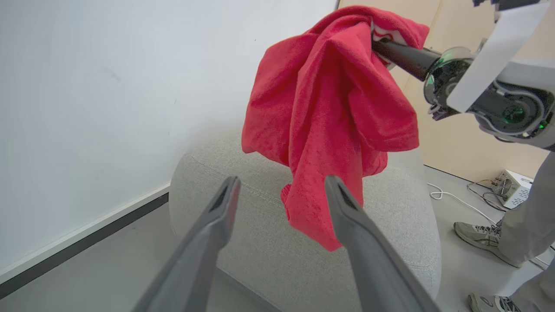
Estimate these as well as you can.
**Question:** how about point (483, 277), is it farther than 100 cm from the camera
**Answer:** no

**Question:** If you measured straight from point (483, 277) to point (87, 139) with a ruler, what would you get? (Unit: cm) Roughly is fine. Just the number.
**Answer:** 115

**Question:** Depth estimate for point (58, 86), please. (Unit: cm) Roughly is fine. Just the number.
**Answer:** 38

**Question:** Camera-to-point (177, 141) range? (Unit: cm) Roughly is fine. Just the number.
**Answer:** 68

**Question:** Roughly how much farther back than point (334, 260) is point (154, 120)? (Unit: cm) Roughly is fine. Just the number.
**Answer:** 29

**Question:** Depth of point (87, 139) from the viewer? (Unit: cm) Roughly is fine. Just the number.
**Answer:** 45

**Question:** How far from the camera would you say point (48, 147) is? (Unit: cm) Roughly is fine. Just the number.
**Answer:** 39

